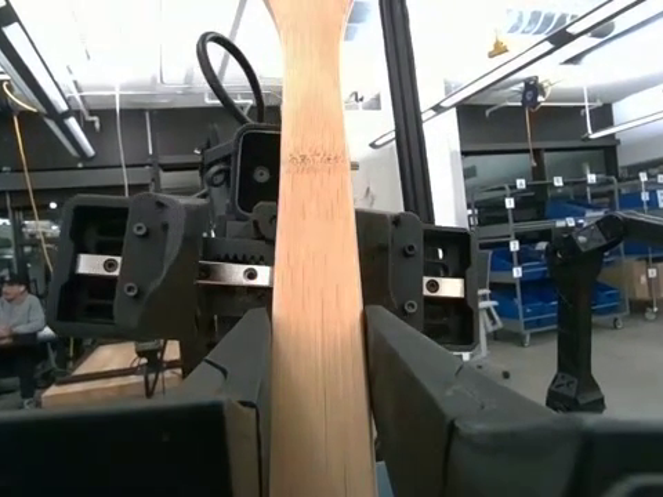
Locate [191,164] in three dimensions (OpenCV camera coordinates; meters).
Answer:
(-1.505, -0.894, 4.675)

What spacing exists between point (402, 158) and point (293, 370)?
0.657 metres

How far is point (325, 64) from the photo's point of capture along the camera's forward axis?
0.146 meters

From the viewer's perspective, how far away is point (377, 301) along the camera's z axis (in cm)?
18.4

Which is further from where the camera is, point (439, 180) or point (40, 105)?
point (439, 180)

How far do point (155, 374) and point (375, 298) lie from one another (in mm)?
1783

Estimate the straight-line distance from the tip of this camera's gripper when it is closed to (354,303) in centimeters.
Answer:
0.9

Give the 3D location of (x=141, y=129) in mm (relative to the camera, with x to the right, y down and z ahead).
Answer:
(-1991, -1252, 4521)

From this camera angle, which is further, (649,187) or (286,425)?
(649,187)

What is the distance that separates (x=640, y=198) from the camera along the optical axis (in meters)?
5.594

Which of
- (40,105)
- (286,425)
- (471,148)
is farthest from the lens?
(471,148)

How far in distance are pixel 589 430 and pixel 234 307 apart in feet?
0.547

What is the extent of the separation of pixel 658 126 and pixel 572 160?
94.8 centimetres

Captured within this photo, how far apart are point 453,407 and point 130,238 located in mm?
153

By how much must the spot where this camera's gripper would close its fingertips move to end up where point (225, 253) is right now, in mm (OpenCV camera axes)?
(-48, -18, 91)

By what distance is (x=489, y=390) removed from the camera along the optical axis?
0.226 ft

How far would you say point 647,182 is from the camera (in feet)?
18.356

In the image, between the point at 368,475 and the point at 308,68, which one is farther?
the point at 308,68

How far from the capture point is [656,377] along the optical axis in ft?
12.146

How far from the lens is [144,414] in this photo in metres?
0.035

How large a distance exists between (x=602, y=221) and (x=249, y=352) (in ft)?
2.736

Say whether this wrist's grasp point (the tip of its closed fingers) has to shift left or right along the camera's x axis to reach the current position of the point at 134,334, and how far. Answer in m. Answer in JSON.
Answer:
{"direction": "left", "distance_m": 0.080}

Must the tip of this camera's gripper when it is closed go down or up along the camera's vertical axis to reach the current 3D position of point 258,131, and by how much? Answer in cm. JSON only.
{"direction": "up", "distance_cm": 7.7}

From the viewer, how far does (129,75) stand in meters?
3.969

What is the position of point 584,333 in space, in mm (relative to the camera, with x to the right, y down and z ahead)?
(429, 145, 798)

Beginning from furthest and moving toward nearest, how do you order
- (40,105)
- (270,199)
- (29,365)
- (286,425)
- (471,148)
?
(471,148) → (29,365) → (40,105) → (270,199) → (286,425)

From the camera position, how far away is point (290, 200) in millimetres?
125
